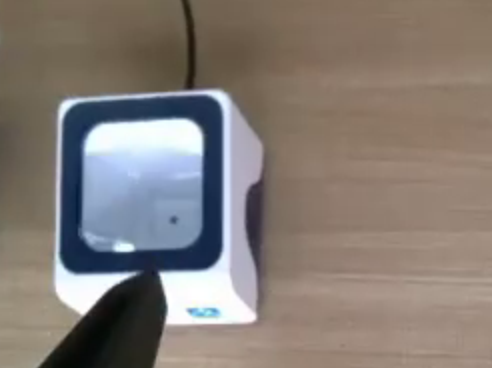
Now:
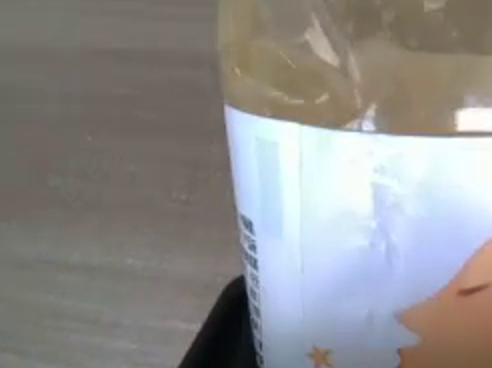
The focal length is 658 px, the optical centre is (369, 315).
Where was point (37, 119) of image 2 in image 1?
[339, 1]
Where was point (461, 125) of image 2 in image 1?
out of view
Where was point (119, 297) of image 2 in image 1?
[447, 113]
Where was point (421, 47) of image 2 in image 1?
out of view
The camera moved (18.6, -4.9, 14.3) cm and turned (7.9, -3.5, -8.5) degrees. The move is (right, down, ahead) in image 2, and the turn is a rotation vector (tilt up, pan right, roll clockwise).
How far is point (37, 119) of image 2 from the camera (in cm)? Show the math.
Same point in image 1: (339, 1)
Lens distortion: small
Without the rotation = (339, 1) rotated by (-7.9, 3.5, 8.5) degrees = (417, 108)
Disparity in x = 417 - 37 = 380 px
Pixels from centre = 417 - 369 = 48 px
Depth = (focal length * move right - pixels from centre * move ahead) / disparity = (658 * 18.6 - 48 * 14.3) / 380 = (12238.8 - 686.4) / 380 = 11552.4 / 380 = 30.4 cm
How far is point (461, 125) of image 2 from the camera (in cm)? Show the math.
Same point in image 1: out of view, so can't triangulate
Depth by eye: about 7.0 cm
